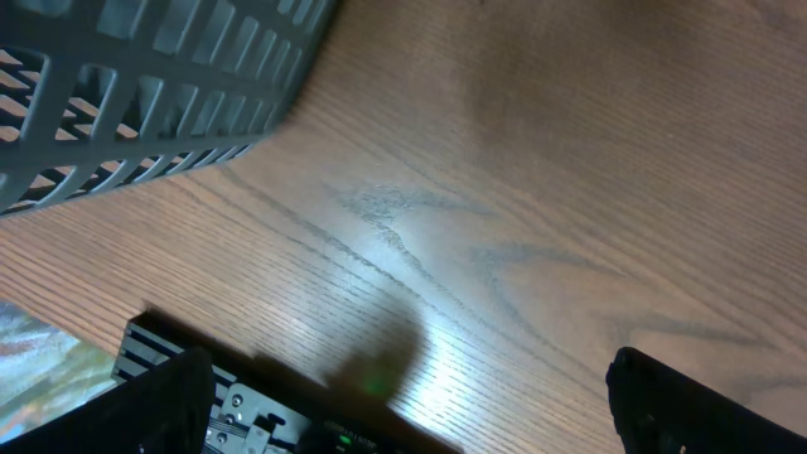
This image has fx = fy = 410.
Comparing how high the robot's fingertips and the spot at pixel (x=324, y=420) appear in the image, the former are higher.
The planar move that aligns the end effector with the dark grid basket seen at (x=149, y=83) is 9.5 cm left and 5.4 cm up.
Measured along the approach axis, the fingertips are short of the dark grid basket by 8.8 cm.
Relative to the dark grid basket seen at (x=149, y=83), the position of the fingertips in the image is lower.
